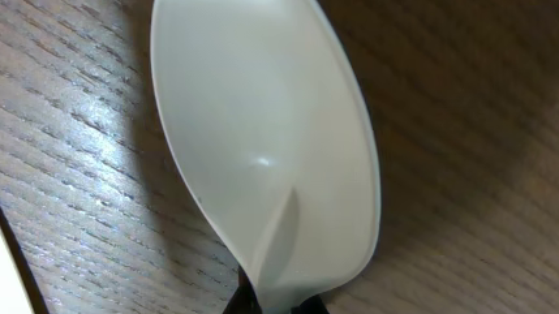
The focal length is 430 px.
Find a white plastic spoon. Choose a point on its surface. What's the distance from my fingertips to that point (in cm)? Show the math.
Where the fingertips would meet: pixel (268, 307), depth ≈ 9.5 cm
White plastic spoon: pixel (263, 111), depth ≈ 7.0 cm
Ahead = object depth − fingertip depth = 7.0 − 9.5 = -2.5 cm
Right of the fingertips ≈ 0.0 cm
Down from the fingertips ≈ -4.1 cm
Straight-line distance = √(ahead² + right² + down²) = √((-2.5)² + 0.0² + (-4.1)²) = 4.8 cm
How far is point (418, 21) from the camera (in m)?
0.067
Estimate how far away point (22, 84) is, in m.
0.071
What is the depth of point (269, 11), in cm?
6.2
